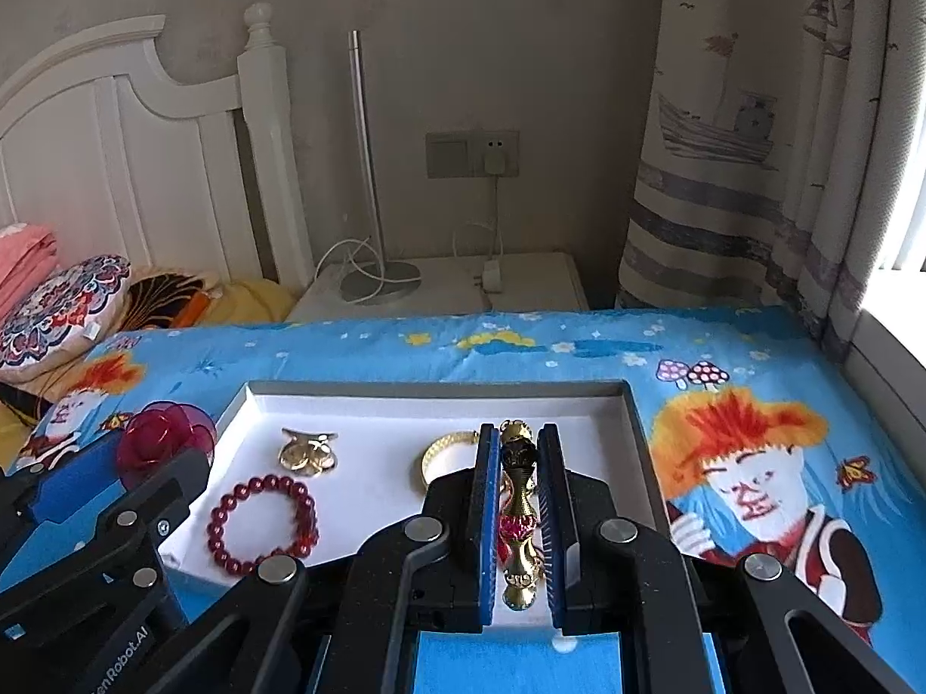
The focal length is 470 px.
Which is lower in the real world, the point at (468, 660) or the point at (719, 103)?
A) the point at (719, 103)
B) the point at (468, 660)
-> B
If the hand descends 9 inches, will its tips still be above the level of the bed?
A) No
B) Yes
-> A
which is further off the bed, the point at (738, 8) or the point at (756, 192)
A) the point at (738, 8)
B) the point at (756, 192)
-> A
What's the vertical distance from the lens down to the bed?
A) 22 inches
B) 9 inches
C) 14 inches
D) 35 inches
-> B
